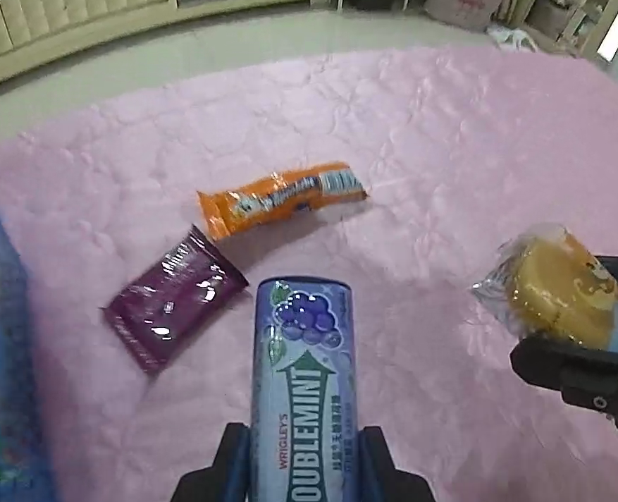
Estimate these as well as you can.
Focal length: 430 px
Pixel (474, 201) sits thirty centimetres from the camera.
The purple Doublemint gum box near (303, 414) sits eleven centimetres from the camera.
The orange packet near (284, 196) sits twenty-six centimetres from the camera.
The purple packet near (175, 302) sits twenty-three centimetres from the camera.
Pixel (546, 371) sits twelve centimetres from the camera.
